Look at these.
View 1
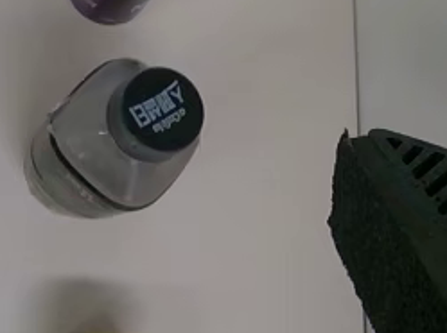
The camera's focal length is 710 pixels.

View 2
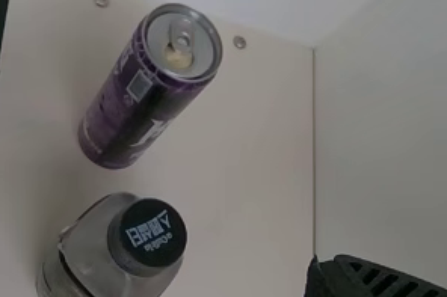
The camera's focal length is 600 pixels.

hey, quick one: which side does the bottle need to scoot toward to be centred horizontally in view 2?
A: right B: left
A
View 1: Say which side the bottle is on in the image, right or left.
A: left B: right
A
